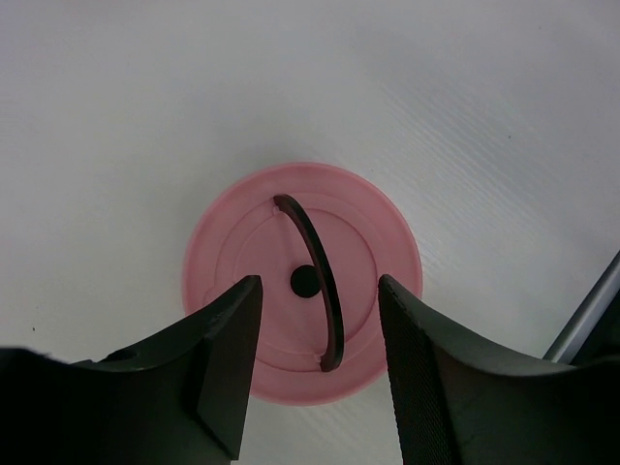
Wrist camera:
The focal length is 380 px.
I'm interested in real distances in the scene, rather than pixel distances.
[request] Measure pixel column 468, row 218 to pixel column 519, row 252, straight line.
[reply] Roughly 3.8 cm.
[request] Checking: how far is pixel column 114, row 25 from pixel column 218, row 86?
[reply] It comes to 6.4 cm.
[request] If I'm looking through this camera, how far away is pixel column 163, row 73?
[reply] I'd estimate 20.5 cm.
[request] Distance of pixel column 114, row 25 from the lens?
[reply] 20.3 cm, roughly.
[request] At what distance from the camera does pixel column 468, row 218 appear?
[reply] It's roughly 22.1 cm from the lens.
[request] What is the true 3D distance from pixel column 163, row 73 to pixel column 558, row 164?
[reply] Around 23.9 cm, point to point.
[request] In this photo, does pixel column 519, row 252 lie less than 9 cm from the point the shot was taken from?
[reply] No.
